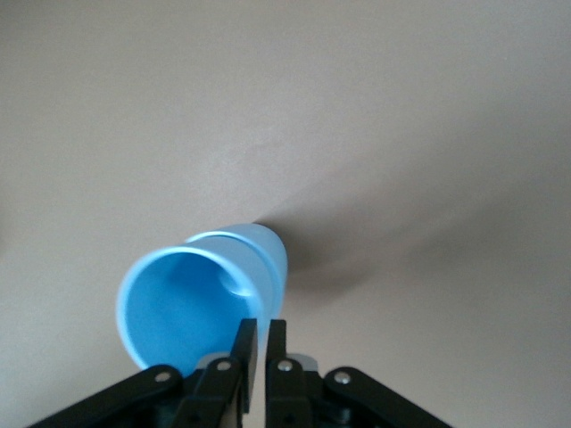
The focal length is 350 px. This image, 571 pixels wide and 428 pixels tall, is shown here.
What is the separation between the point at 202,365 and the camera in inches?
5.10

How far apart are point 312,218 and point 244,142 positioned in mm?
95

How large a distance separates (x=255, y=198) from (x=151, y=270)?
13.4 centimetres

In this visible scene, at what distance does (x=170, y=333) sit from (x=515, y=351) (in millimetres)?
292

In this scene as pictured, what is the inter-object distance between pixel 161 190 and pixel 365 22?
0.785 feet

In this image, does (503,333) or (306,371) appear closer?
(306,371)

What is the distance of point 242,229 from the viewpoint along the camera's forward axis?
0.28 meters

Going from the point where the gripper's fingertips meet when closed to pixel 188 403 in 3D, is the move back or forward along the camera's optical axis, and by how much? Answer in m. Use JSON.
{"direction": "back", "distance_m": 0.071}

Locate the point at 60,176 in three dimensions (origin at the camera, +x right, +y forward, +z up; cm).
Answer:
(-23.2, 34.9, 4.0)

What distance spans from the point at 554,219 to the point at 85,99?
44.1 centimetres

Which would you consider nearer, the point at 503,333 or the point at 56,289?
the point at 503,333

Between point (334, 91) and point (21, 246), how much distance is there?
14.19 inches

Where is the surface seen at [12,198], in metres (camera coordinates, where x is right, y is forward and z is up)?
(-0.291, 0.360, 0.018)

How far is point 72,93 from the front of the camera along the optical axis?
0.34 m

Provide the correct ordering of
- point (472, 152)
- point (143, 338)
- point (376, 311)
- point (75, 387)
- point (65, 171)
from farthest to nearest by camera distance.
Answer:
point (75, 387)
point (65, 171)
point (376, 311)
point (472, 152)
point (143, 338)

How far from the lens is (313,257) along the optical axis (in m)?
0.32

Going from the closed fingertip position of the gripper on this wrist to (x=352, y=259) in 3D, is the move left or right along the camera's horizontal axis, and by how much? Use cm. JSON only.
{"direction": "right", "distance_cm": 7.0}

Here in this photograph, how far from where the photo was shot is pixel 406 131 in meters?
0.30

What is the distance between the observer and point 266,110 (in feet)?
1.02

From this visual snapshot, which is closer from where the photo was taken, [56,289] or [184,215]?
[184,215]

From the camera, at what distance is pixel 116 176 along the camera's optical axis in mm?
341

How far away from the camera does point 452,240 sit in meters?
0.30

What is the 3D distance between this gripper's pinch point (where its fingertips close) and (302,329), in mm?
175

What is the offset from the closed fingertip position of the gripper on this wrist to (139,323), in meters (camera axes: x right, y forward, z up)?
(-0.073, 0.032, -0.002)

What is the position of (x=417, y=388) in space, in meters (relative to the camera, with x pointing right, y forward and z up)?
(0.121, 0.319, -0.161)

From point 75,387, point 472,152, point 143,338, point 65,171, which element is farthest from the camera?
point 75,387

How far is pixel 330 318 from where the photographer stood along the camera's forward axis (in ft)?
1.06
